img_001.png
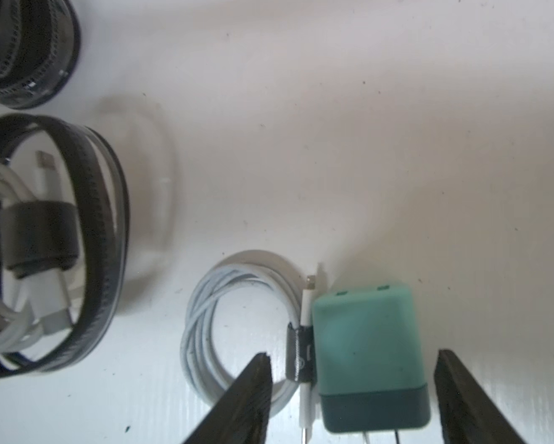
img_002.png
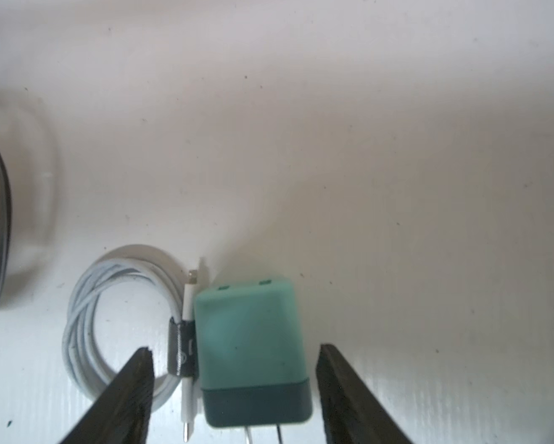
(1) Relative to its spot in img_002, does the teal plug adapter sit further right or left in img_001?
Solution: Right
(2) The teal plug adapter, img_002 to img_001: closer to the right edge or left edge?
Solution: Right edge
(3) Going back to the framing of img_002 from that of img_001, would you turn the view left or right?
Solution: Right
